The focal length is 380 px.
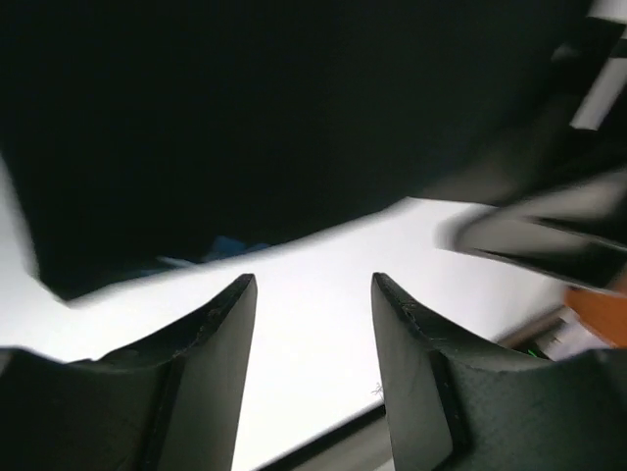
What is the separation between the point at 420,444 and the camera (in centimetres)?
8.2

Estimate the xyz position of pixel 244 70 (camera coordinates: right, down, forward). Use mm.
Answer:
(-23, -54, 122)

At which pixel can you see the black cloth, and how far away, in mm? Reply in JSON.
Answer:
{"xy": [295, 108], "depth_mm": 139}

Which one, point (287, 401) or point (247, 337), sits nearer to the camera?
point (247, 337)

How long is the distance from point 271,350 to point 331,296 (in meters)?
0.046

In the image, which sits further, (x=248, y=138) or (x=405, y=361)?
(x=248, y=138)

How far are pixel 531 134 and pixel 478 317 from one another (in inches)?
7.23

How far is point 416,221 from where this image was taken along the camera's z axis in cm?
21.8

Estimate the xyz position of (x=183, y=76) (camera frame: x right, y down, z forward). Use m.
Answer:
(-0.040, -0.049, 0.114)

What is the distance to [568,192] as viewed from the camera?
0.152 meters

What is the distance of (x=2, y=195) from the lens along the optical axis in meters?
0.110

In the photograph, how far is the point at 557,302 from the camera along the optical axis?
17.31 inches

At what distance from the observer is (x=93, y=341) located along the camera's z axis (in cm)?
15.3

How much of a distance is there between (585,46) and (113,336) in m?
0.264

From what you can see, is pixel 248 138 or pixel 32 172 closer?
pixel 32 172

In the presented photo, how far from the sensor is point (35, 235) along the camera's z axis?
4.65 inches

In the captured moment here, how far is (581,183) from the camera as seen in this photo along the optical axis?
150 millimetres

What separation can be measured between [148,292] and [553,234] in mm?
167
